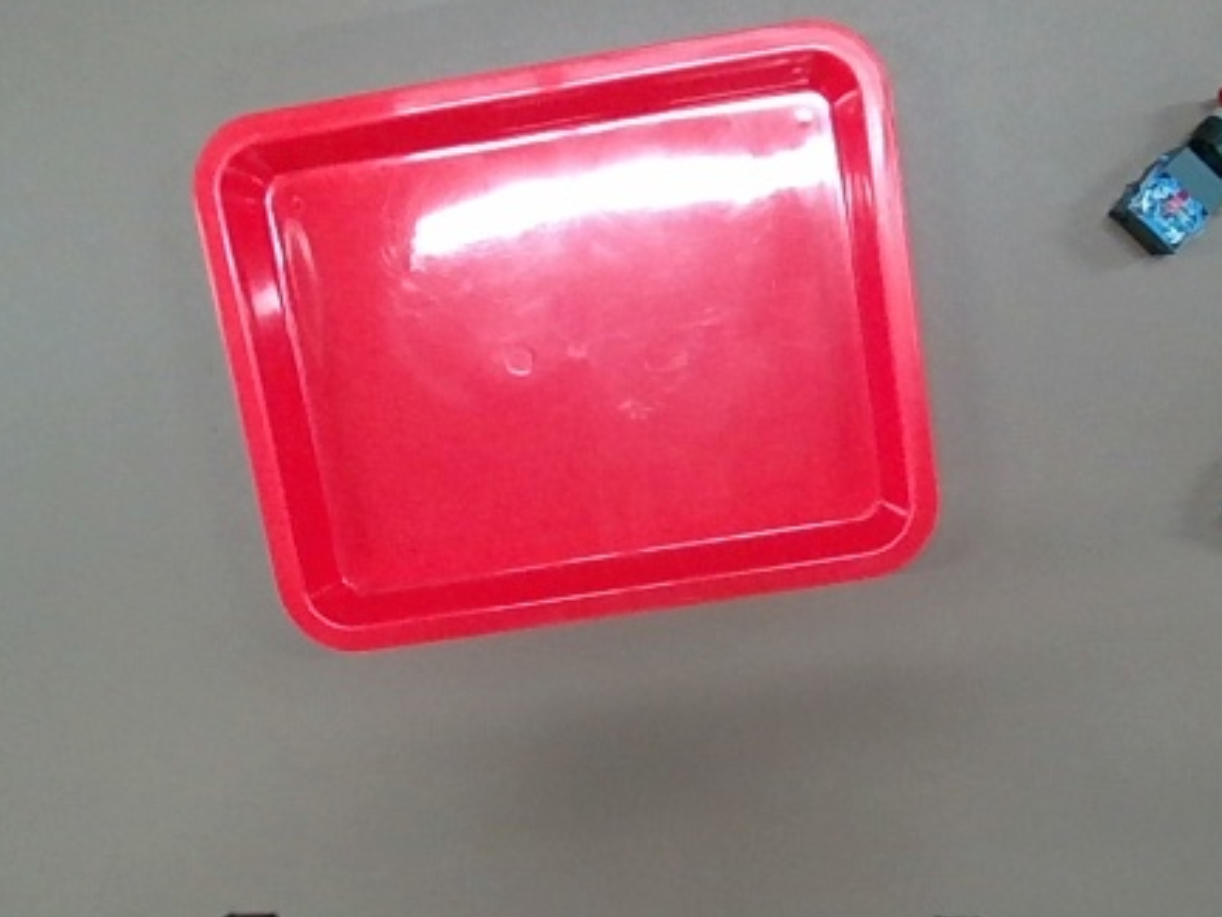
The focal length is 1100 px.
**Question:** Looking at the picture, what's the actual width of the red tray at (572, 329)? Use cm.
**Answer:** ~33.2 cm

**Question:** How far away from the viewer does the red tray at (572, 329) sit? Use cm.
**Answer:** ~55.4 cm

